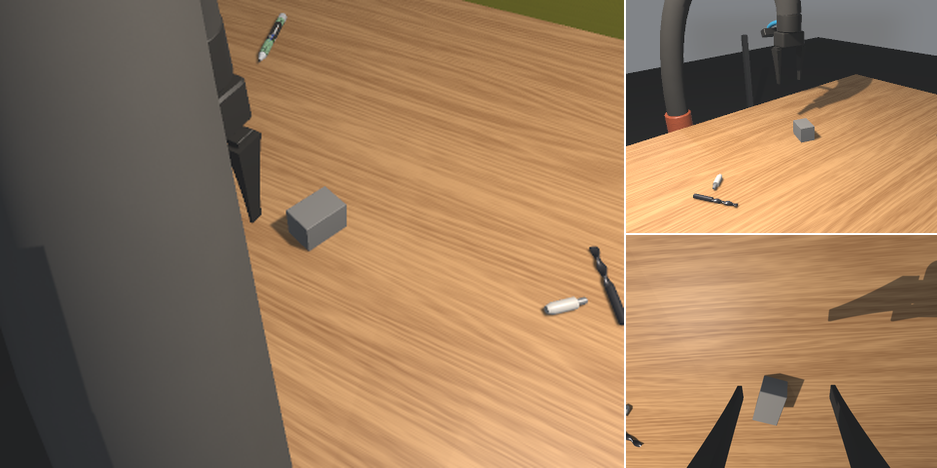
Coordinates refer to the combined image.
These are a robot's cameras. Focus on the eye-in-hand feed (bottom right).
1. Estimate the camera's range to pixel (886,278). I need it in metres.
Estimated at 0.24 metres.
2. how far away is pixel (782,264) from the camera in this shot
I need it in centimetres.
About 24 centimetres from the camera.
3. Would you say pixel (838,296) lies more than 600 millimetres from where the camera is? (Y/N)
N
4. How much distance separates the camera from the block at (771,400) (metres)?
The block at (771,400) sits about 0.29 metres away.
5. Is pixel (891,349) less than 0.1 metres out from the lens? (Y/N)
N
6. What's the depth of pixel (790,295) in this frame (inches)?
I'd say 10 inches.
